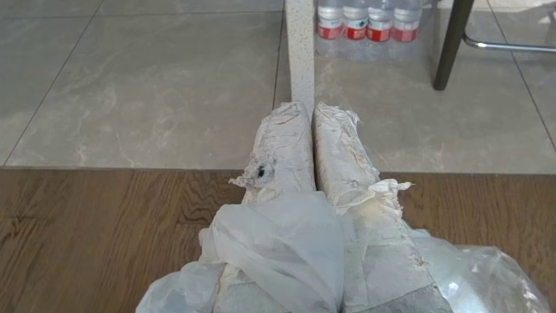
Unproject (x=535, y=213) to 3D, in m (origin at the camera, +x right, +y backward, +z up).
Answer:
(0.495, -0.862, -0.110)

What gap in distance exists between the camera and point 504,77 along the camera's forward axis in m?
1.11

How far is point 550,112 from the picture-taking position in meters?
1.02

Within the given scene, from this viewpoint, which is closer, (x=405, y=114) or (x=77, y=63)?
(x=405, y=114)

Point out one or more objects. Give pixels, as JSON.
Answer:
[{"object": "trash bag", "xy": [275, 251]}]

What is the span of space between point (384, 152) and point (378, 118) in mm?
103

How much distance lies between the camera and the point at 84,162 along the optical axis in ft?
3.30

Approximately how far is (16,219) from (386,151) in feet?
2.62

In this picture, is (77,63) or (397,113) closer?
(397,113)

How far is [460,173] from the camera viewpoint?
0.93 m

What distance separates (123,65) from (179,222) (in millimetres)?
566

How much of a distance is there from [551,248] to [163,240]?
2.369 feet

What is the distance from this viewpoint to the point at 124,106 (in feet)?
3.68

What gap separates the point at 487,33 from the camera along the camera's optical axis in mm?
1232

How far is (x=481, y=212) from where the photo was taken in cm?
87.1

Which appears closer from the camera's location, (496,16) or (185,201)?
(185,201)

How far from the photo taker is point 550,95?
3.478 feet

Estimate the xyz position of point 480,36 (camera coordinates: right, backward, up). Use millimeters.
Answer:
(560, -1223, 333)
